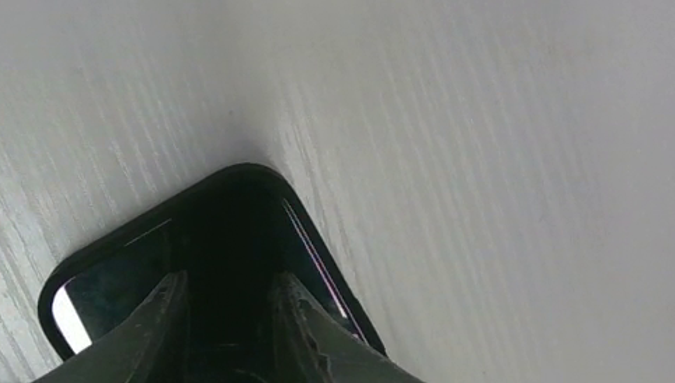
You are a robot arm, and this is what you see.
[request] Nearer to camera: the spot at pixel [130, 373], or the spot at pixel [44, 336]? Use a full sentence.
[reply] In the comparison between the spot at pixel [130, 373] and the spot at pixel [44, 336], the closer to the camera is the spot at pixel [130, 373].
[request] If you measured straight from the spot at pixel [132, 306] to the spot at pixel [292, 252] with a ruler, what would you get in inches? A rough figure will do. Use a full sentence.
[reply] Taking depth into account, the spot at pixel [132, 306] and the spot at pixel [292, 252] are 2 inches apart.
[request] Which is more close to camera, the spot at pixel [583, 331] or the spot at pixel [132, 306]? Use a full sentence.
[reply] From the camera's viewpoint, the closer of the spot at pixel [583, 331] and the spot at pixel [132, 306] is the spot at pixel [132, 306].
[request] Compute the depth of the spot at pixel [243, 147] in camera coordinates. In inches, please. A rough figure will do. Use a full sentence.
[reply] The distance between the lens and the spot at pixel [243, 147] is 6 inches.
